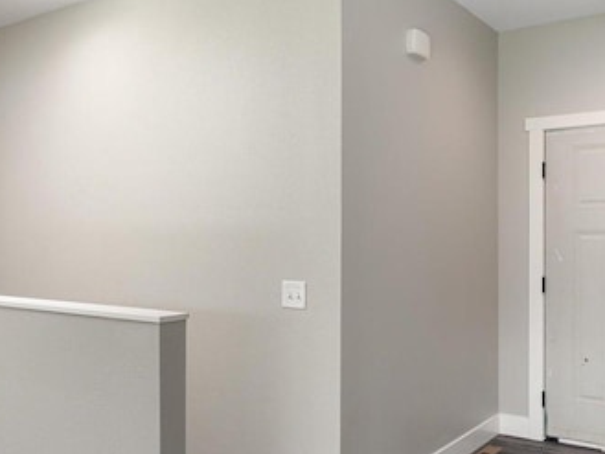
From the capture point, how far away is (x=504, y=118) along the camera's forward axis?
4.75 m

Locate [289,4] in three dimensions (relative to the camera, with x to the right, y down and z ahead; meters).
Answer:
(-0.06, -0.94, 3.12)

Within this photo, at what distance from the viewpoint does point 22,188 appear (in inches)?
166

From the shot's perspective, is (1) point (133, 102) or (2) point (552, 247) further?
(2) point (552, 247)

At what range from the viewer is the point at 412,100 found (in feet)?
11.9

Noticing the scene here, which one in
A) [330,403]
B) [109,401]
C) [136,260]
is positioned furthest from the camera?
[136,260]

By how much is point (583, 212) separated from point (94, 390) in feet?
10.8

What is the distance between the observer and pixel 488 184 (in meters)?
4.59

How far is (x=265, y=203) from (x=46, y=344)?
1.19 m

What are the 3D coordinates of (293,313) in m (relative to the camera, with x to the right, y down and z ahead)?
(-0.04, 0.37, 3.09)

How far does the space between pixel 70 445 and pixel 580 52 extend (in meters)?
3.72

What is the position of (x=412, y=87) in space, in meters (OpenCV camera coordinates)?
(0.52, -0.68, 3.63)

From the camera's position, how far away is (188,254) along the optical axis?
3443mm

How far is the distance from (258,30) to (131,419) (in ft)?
6.03

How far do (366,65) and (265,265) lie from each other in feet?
3.17

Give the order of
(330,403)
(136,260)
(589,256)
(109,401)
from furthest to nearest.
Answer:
(589,256), (136,260), (330,403), (109,401)

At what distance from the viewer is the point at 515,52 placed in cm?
474

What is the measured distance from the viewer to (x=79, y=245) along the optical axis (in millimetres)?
3904

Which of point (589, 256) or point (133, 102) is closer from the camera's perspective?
point (133, 102)

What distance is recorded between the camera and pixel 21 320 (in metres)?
2.47

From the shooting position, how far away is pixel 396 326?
3.42 metres

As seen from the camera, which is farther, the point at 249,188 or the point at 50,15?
the point at 50,15

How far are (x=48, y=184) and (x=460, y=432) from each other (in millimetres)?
2747
